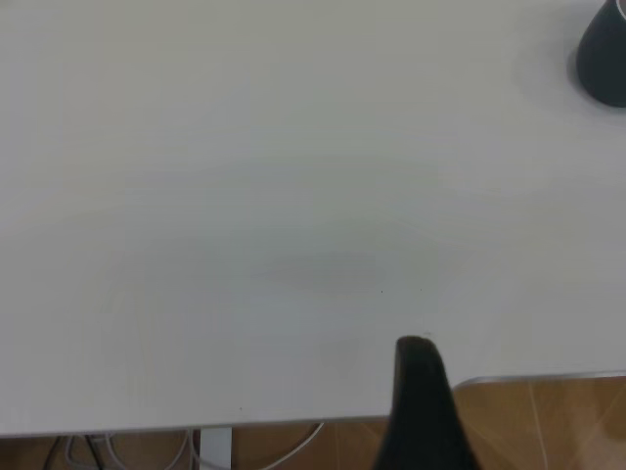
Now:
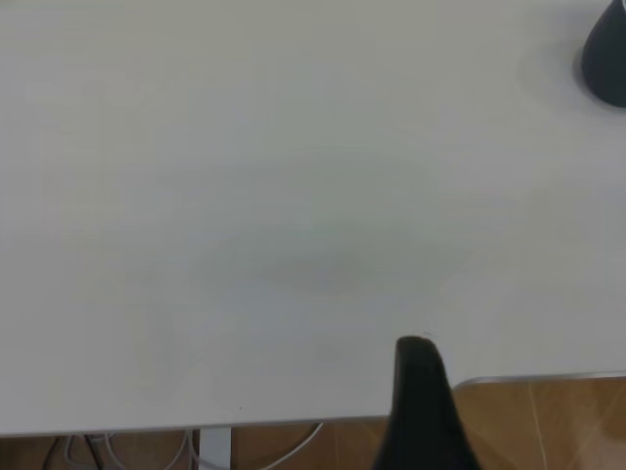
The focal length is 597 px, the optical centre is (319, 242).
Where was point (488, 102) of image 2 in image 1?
[486, 103]
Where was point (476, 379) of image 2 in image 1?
[474, 379]
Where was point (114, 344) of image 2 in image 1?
[114, 344]
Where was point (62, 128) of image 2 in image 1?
[62, 130]
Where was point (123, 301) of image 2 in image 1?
[123, 301]
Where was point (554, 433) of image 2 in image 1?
[554, 433]
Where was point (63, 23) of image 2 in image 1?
[63, 26]
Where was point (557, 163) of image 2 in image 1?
[554, 163]
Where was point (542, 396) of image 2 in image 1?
[542, 396]
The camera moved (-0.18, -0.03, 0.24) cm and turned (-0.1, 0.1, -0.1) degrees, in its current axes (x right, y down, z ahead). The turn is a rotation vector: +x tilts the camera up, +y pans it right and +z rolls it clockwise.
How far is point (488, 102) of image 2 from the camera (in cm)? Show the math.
Match in image 1: (486, 103)
Lens distortion: small
Corrected for the turn = (486, 103) rotated by (0.1, -0.1, 0.1) degrees = (485, 102)
Parallax in x = 485 - 488 = -3 px, too small to triangulate
Depth by eye ≈ 56.0 cm
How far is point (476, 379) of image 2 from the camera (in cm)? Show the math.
Match in image 1: (474, 379)
Lens distortion: small
Corrected for the turn = (474, 379) rotated by (0.1, -0.1, 0.1) degrees = (473, 378)
Parallax in x = 473 - 476 = -3 px, too small to triangulate
Depth by eye ≈ 45.7 cm
